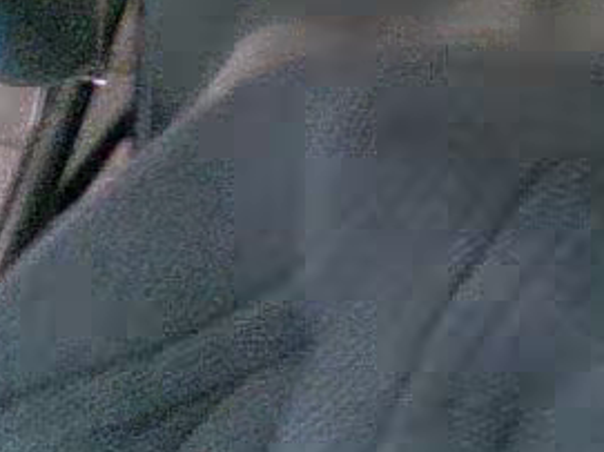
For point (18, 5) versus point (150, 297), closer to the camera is point (18, 5).
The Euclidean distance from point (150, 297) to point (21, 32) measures 0.042 m.
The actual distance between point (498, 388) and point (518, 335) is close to 0.006 m.
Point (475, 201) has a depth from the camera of 0.088 m.
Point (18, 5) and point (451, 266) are 0.048 m apart.
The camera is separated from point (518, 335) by 0.086 m.
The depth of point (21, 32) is 0.086 m.
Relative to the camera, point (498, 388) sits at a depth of 0.087 m.
